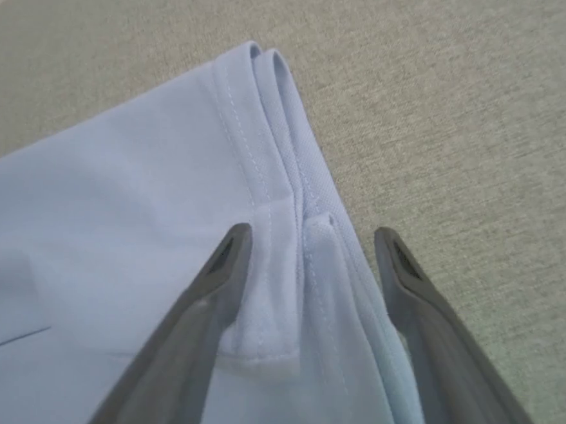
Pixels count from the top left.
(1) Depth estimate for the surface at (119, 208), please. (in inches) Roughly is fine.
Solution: 6 in.
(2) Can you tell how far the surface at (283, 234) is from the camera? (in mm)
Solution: 112 mm.
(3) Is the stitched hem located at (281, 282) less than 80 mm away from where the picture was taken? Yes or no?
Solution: No.
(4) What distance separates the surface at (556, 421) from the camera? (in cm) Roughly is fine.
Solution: 8 cm.
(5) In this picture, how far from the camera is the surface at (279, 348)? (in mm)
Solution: 104 mm.
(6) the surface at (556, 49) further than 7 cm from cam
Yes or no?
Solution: Yes.
